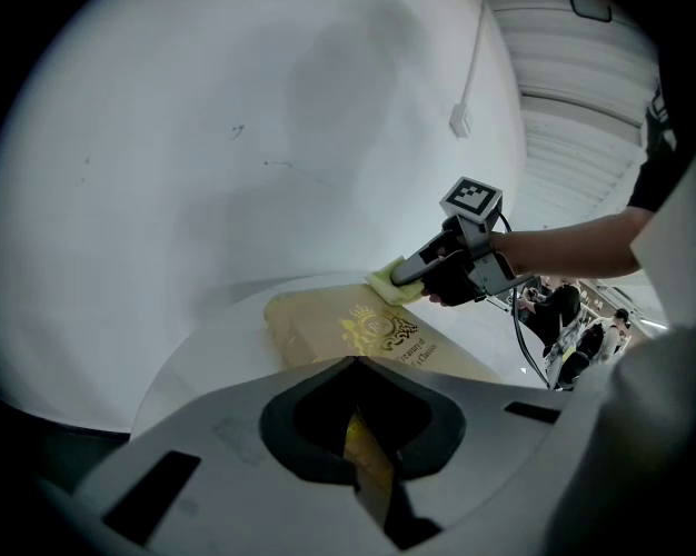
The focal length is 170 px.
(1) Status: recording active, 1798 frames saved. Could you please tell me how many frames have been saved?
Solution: 1798 frames
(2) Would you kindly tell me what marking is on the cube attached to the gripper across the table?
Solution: It has a black and white square pattern, like a fiducial marker.
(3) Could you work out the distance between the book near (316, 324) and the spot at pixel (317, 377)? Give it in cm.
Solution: 7.5
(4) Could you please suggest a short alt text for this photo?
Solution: Gripper wiping a surface with a cloth
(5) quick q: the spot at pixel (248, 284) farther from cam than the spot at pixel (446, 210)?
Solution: Yes
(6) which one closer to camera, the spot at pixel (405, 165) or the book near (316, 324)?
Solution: book near (316, 324)
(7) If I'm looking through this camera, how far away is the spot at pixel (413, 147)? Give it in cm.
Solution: 34.2
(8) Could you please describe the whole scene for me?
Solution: A wide-angle view shows a tan item with an ornate gold emblem lying on a white table beside a white wall. A person's arm reaches in from the right with a hand-held gripper that is holding a yellowish cloth. Other people can be seen in the background on the right, and the camera's own gripper fills the bottom of the view.
